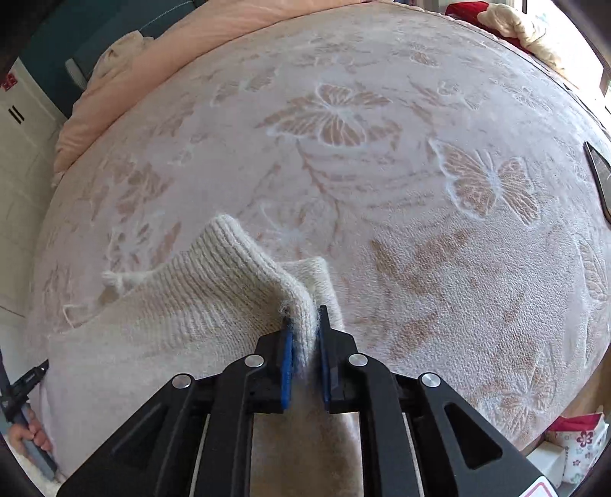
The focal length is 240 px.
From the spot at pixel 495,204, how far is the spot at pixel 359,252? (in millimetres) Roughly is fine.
about 119 mm
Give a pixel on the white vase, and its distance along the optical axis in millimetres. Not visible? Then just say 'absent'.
absent
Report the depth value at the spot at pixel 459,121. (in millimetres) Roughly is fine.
about 179 mm
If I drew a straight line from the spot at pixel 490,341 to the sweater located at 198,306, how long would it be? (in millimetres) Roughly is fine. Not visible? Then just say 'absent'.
about 187 mm
